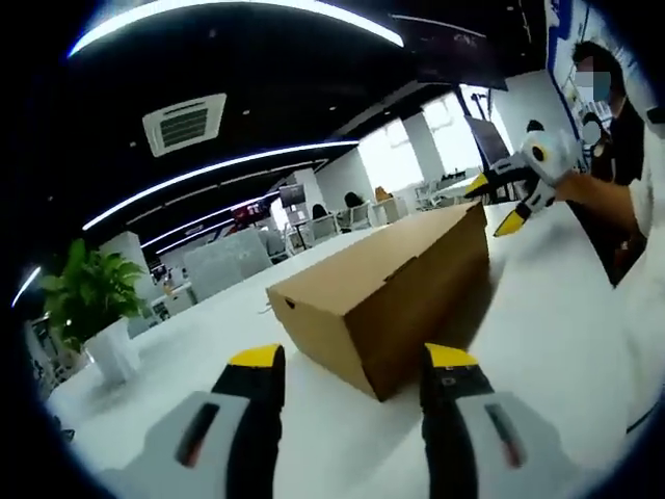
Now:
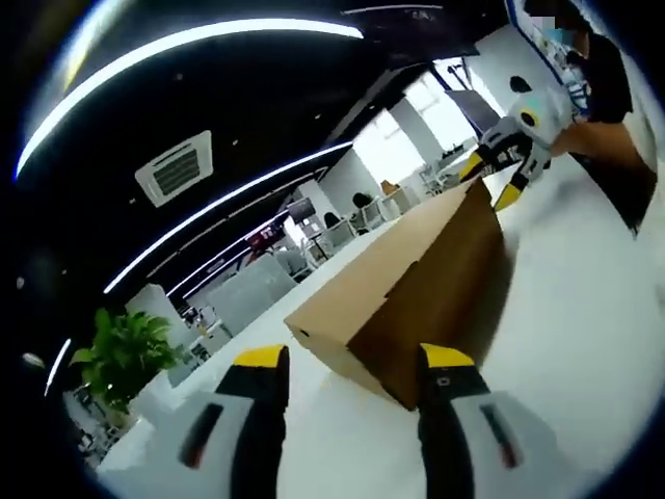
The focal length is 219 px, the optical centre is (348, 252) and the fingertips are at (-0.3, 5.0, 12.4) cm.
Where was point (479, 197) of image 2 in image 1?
[478, 218]
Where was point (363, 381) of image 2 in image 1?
[333, 363]
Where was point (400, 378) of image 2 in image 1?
[374, 368]
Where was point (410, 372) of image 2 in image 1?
[382, 364]
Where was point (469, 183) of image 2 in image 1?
[470, 204]
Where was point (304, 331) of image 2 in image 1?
[291, 301]
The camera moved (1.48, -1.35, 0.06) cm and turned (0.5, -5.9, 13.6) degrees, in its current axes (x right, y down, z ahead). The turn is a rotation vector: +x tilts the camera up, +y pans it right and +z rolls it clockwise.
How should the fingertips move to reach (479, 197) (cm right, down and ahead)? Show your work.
In image 1: (478, 218)
Lens distortion: too large to triangulate
Depth: about 24.5 cm
Right of the camera: about 17.3 cm
Down from the camera: about -7.3 cm
Offset = (right, down, depth) - fingertips = (17.3, -7.3, 24.5) - (-0.3, 5.0, 12.4) = (17.6, -12.3, 12.1) cm
Between the fingers? no
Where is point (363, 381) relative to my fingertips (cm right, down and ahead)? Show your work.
In image 1: (333, 363)
Lens distortion: large, but it mostly cancels out here
With the camera's turn undone = (333, 363) rotated by (-0.5, 5.9, -13.6) degrees = (382, 364)
Disparity in x = 382 - 363 = 19 px
Pixels from centre = 382 - 348 = 34 px
Depth = (focal length * move right - pixels from centre * move ahead) / disparity = (219 * 1.48 - 34 * 0.06) / 19 = (324.12 - 2.04) / 19 = 322.08 / 19 = 17.0 cm
Right of the camera: about 1.3 cm
Down from the camera: about 11.5 cm
Offset = (right, down, depth) - fingertips = (1.3, 11.5, 17.0) - (-0.3, 5.0, 12.4) = (1.6, 6.5, 4.6) cm
Between the fingers? no
